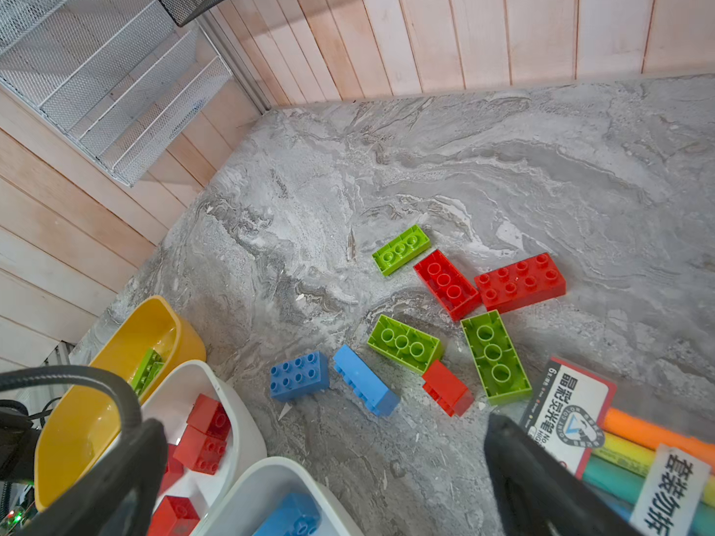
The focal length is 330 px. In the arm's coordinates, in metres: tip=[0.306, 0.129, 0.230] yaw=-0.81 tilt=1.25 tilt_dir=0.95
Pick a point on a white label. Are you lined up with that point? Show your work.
White label: at (679, 475)
Where the gripper would land if lowered straight down: (467, 510)
Gap right in the image ≈ 0.122 m
Gap up in the image ≈ 0.008 m
Image right, in the arm's axes = (cos(yaw), sin(yaw)) = (cos(-0.81), sin(-0.81)) = (0.689, -0.724)
Image up, in the arm's axes = (-sin(yaw), cos(yaw)) = (0.724, 0.689)
Move = gap right · image right + gap up · image up = 0.122 · (0.689, -0.724) + 0.008 · (0.724, 0.689) = (0.090, -0.083) m
Goal = tip + move = (0.306, 0.129) + (0.090, -0.083) = (0.396, 0.046) m
Length of the move = √(0.090² + (-0.083)²) = 0.122 m
Lined up (within 0.02 m)? 0.122 ≥ 0.02, so no
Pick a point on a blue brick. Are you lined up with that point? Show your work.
Blue brick: at (372, 392)
Where the gripper would land if lowered straight down: (467, 510)
Gap right in the image ≈ -0.052 m
Gap up in the image ≈ 0.079 m
Image right, in the arm's axes = (cos(yaw), sin(yaw)) = (cos(-0.81), sin(-0.81)) = (0.689, -0.724)
Image up, in the arm's axes = (-sin(yaw), cos(yaw)) = (0.724, 0.689)
Move = gap right · image right + gap up · image up = -0.052 · (0.689, -0.724) + 0.079 · (0.724, 0.689) = (0.021, 0.092) m
Goal = tip + move = (0.306, 0.129) + (0.021, 0.092) = (0.327, 0.221) m
Length of the move = √(0.021² + 0.092²) = 0.094 m
Lined up (within 0.02 m)? 0.094 ≥ 0.02, so no
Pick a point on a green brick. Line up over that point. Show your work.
Green brick: at (506, 383)
Where the gripper would land if lowered straight down: (467, 510)
Gap right in the image ≈ 0.053 m
Gap up in the image ≈ 0.068 m
Image right, in the arm's axes = (cos(yaw), sin(yaw)) = (cos(-0.81), sin(-0.81)) = (0.689, -0.724)
Image up, in the arm's axes = (-sin(yaw), cos(yaw)) = (0.724, 0.689)
Move = gap right · image right + gap up · image up = 0.053 · (0.689, -0.724) + 0.068 · (0.724, 0.689) = (0.086, 0.008) m
Goal = tip + move = (0.306, 0.129) + (0.086, 0.008) = (0.392, 0.137) m
Length of the move = √(0.086² + 0.008²) = 0.086 m
Lined up already (within 0.02 m)? 0.086 ≥ 0.02, so no
